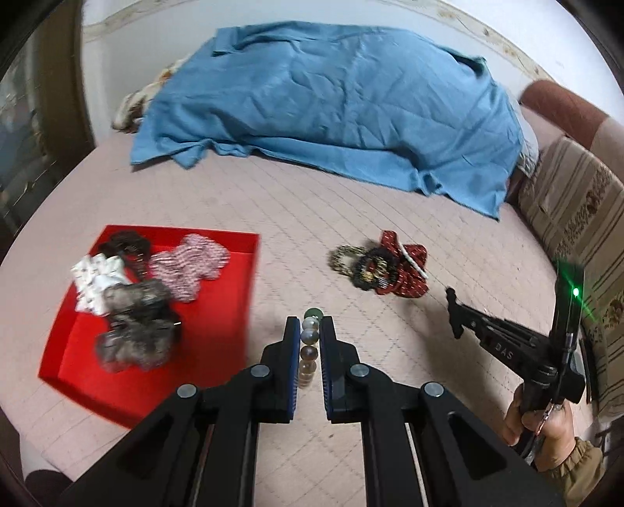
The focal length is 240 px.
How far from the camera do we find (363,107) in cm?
41.0

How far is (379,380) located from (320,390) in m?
0.157

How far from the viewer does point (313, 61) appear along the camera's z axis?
1.411 feet

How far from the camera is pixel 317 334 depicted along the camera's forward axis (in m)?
0.122

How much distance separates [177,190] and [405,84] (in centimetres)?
50.2

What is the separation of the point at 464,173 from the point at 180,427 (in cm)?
67.1

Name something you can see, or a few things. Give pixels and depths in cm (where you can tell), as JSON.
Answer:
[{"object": "red tray", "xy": [230, 308], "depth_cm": 24.3}, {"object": "striped cushion", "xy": [577, 234]}, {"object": "rumpled blue sheet", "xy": [332, 105], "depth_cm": 41.4}]

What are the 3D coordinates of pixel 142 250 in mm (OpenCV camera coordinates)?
(-200, -13, 236)

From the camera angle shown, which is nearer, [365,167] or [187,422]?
[187,422]

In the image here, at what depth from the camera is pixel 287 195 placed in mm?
392

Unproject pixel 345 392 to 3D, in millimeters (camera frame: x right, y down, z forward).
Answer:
(12, 44, 72)

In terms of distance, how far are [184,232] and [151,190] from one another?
0.191 metres

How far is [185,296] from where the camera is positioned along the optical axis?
0.223 m

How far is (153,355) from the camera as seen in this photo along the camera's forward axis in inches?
6.65

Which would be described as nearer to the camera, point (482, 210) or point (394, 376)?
point (394, 376)

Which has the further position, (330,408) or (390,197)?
(390,197)

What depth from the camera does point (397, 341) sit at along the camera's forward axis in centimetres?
24.9

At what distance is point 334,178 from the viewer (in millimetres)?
451
